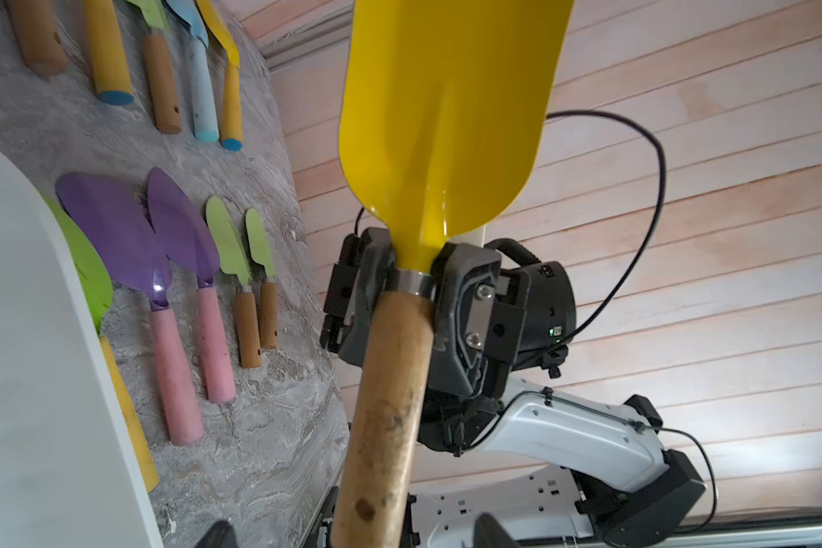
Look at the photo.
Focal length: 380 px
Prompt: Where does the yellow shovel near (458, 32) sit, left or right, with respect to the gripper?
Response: Right.

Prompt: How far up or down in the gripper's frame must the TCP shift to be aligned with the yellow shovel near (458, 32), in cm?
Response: 10.7 cm up.

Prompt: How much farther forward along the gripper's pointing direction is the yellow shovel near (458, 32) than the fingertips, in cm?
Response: Roughly 7.6 cm.

